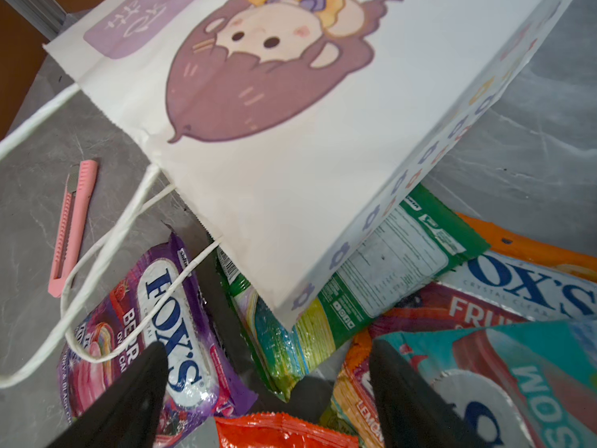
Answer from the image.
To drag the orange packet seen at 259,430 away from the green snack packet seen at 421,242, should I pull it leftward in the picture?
yes

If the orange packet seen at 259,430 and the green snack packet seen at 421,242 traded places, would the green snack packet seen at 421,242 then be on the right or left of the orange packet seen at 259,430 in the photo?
left

